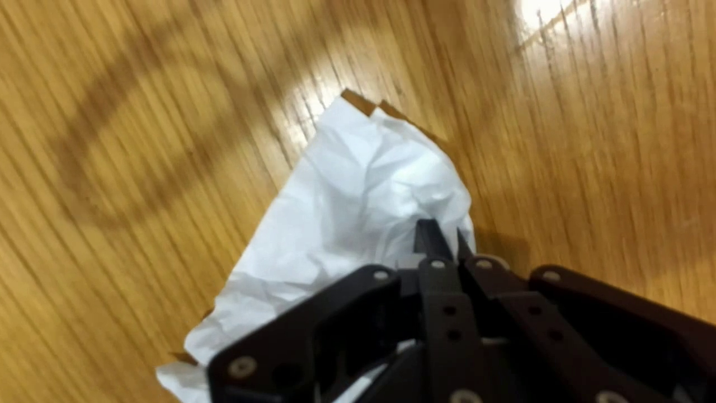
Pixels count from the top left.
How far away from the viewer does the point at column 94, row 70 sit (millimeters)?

Close to 161mm.

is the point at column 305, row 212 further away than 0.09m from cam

yes

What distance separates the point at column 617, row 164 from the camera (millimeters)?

Estimated at 162mm.

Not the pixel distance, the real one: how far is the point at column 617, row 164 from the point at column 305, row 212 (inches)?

Approximately 5.0in.

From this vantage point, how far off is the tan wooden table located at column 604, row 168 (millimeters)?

163mm.

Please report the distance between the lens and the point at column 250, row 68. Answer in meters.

The depth is 0.157m.

